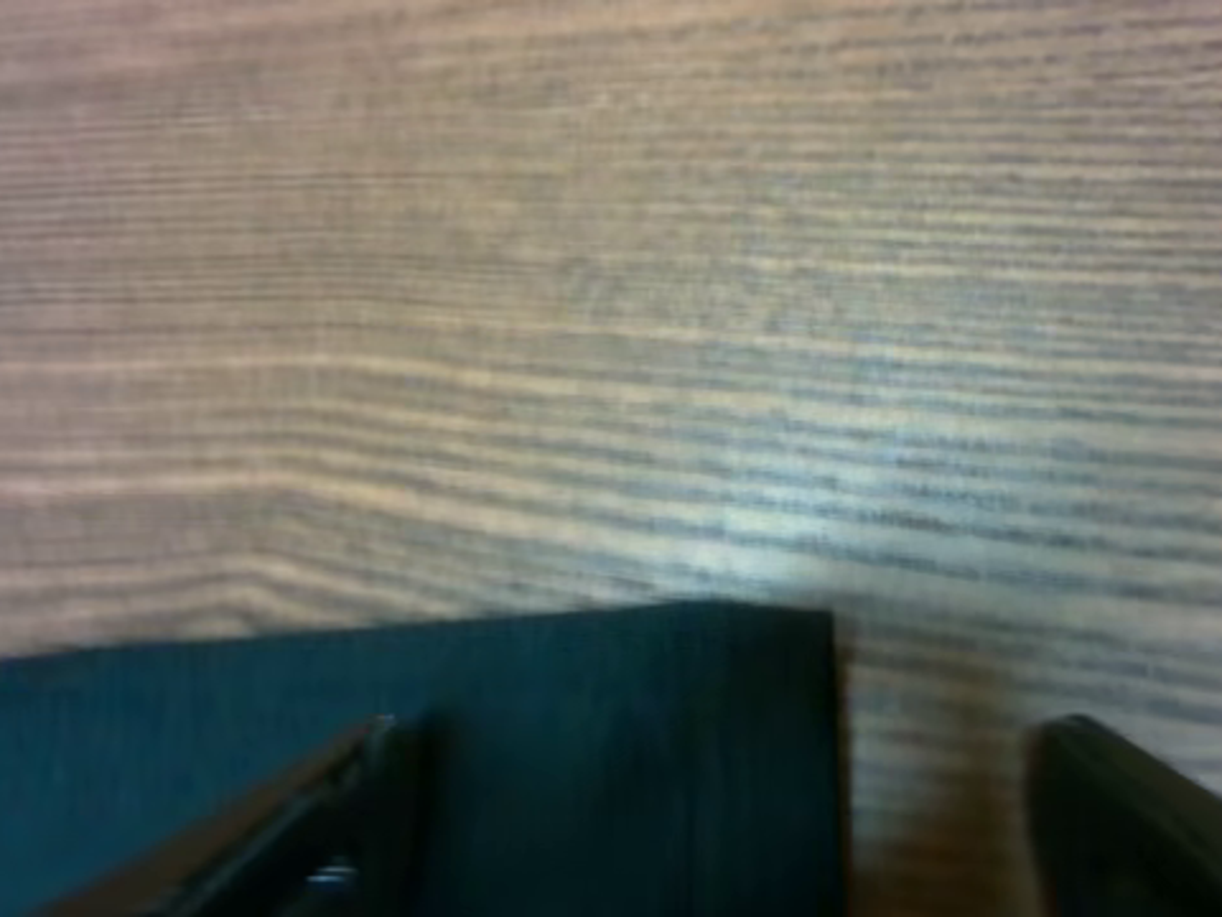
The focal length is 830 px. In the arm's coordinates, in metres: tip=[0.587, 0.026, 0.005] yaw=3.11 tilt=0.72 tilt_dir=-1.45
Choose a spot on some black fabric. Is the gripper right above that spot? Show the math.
Black fabric: at (637, 775)
Where the gripper would land: (729, 754)
Error right in the image ≈ -0.012 m
Error up in the image ≈ -0.003 m
Image right, in the arm's axes = (cos(yaw), sin(yaw)) = (cos(3.11), sin(3.11)) = (-1.000, 0.032)
Image up, in the arm's axes = (-sin(yaw), cos(yaw)) = (-0.032, -1.000)
Move = error right · image right + error up · image up = -0.012 · (-1.000, 0.032) + (-0.003) · (-0.032, -1.000) = (0.012, 0.003) m
Goal = tip + move = (0.587, 0.026) + (0.012, 0.003) = (0.599, 0.029) m
Distance to move = √(0.012² + 0.003²) = 0.012 m
Lined up (within 0.02 m)? 0.012 < 0.02, so yes
